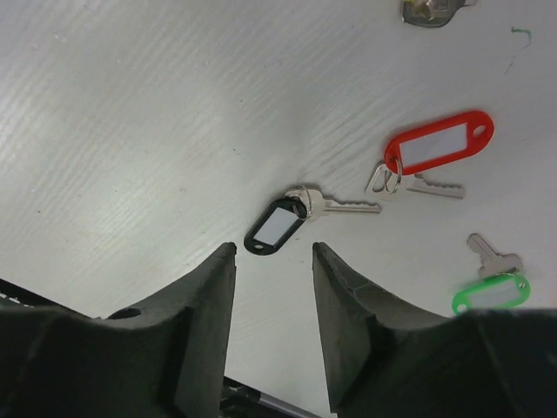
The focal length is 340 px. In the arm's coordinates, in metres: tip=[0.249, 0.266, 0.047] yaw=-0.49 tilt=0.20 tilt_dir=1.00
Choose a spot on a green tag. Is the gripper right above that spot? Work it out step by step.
Green tag: at (501, 291)
Spot straight below the gripper: (273, 200)
Error right in the image ~ 0.148 m
Error up in the image ~ -0.072 m
Image right, in the arm's axes = (cos(yaw), sin(yaw)) = (cos(-0.49), sin(-0.49)) = (0.882, -0.471)
Image up, in the arm's axes = (-sin(yaw), cos(yaw)) = (0.471, 0.882)
Move = error right * image right + error up * image up = 0.148 * (0.882, -0.471) + (-0.072) * (0.471, 0.882) = (0.097, -0.133) m
New position = tip + move = (0.249, 0.266) + (0.097, -0.133) = (0.346, 0.133) m
Distance to move = sqrt(0.097**2 + (-0.133)**2) = 0.165 m
Lined up (within 0.02 m)? 0.165 >= 0.02, so no
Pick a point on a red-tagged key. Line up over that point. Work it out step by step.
Red-tagged key: at (436, 144)
Spot straight below the gripper: (273, 200)
Error right in the image ~ 0.075 m
Error up in the image ~ 0.033 m
Image right, in the arm's axes = (cos(yaw), sin(yaw)) = (cos(-0.49), sin(-0.49)) = (0.882, -0.471)
Image up, in the arm's axes = (-sin(yaw), cos(yaw)) = (0.471, 0.882)
Move = error right * image right + error up * image up = 0.075 * (0.882, -0.471) + 0.033 * (0.471, 0.882) = (0.082, -0.006) m
New position = tip + move = (0.249, 0.266) + (0.082, -0.006) = (0.331, 0.260) m
Distance to move = sqrt(0.082**2 + (-0.006)**2) = 0.082 m
Lined up already (within 0.02 m)? 0.082 >= 0.02, so no
